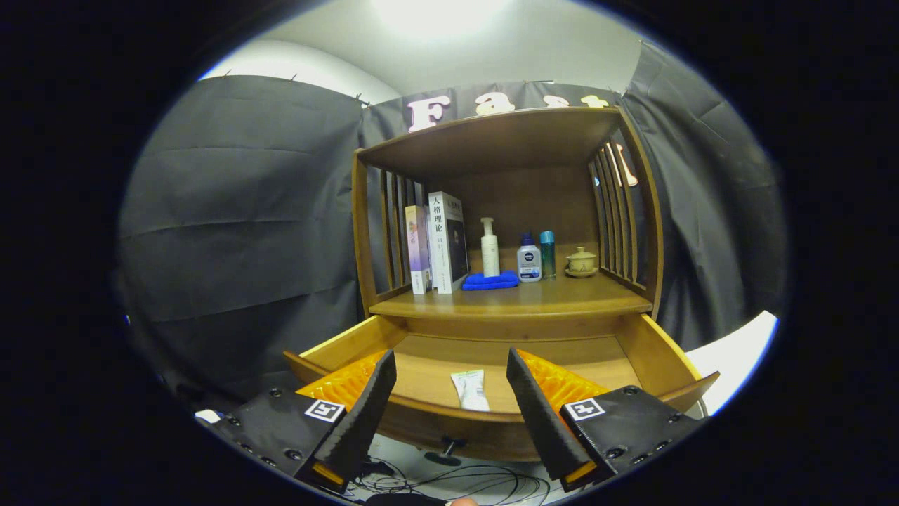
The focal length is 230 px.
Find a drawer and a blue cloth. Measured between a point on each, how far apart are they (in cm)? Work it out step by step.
Drawer: pixel (616, 350), depth: about 32.0 cm
Blue cloth: pixel (507, 280), depth: about 52.1 cm
Gap in the image plane: about 22.8 cm
Depth gap = 52.1 - 32.0 = 20.1 cm
Total distance = sqrt(gap in the image plane^2 + depth gap^2) = sqrt(22.8^2 + 20.1^2) = 30.4 cm
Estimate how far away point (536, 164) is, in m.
0.577
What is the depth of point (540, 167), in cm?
60.1
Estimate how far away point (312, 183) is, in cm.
84.5
